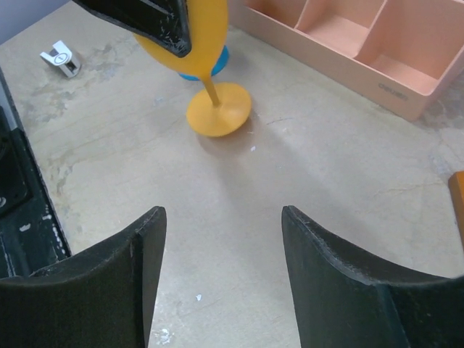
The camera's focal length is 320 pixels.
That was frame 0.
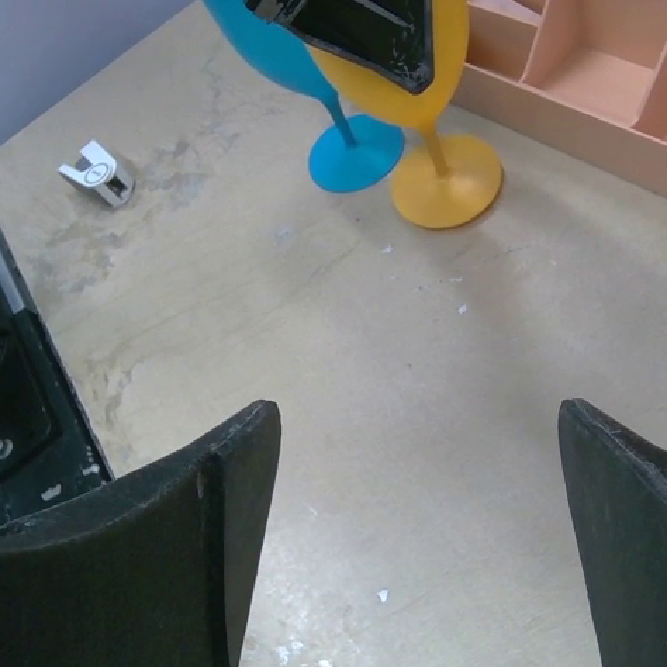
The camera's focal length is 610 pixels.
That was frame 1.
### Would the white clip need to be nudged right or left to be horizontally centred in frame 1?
Right.

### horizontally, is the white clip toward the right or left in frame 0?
Left.

